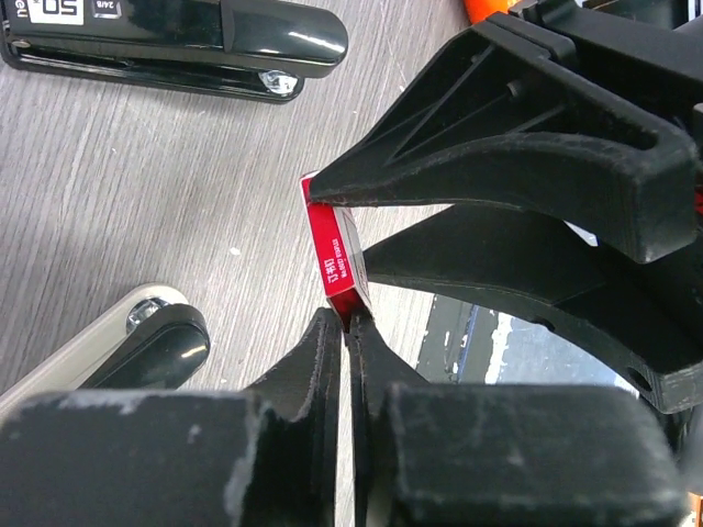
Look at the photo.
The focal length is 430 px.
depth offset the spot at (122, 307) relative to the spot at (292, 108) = -2.2 inches.
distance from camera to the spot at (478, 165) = 4.1 inches.
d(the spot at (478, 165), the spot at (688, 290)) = 2.2 inches.
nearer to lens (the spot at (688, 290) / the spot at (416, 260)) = The spot at (688, 290).
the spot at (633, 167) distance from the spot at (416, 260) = 4.0 inches.
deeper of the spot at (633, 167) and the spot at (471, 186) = The spot at (471, 186).
